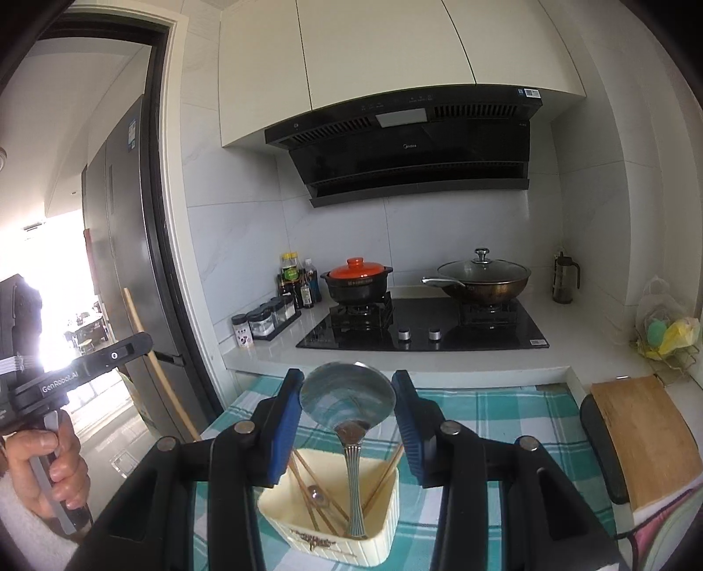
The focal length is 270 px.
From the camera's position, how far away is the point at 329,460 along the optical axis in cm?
33.8

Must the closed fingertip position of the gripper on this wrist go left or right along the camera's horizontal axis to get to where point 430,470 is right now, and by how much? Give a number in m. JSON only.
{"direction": "right", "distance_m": 0.024}

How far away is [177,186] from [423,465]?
34.55 inches

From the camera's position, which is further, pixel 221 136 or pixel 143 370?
pixel 143 370

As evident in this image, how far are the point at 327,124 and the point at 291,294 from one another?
0.686 meters

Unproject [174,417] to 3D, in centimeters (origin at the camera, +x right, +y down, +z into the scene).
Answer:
(-89.5, 59.1, 111.1)

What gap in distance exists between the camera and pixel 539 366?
50.8 cm

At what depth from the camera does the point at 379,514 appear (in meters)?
0.257

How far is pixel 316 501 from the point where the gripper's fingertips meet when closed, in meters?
0.331

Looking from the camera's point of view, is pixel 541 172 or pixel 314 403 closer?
pixel 314 403

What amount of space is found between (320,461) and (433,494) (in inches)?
7.89

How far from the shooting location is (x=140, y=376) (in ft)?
3.743

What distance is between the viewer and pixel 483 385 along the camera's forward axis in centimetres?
56.5

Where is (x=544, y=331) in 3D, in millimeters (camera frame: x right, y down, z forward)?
(591, 84, 644)

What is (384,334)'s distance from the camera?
0.826 metres

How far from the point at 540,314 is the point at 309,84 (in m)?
1.069

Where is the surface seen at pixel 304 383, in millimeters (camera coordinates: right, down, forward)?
(-18, 34, 111)

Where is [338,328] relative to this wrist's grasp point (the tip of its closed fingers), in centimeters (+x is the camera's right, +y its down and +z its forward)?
(-2.6, 4.6, 78.3)

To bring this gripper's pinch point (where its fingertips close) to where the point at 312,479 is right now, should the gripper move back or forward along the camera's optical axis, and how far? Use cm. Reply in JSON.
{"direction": "forward", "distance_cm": 20.3}

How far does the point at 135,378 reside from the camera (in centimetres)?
119.5

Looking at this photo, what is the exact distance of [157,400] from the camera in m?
1.138

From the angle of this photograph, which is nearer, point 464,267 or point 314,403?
point 314,403

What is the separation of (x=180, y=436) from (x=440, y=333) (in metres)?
1.466

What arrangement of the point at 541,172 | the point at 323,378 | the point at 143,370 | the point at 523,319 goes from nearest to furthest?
1. the point at 323,378
2. the point at 523,319
3. the point at 541,172
4. the point at 143,370

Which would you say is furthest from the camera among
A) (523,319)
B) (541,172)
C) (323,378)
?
(541,172)

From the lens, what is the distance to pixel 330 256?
1.225 metres

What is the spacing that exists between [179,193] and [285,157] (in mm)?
640
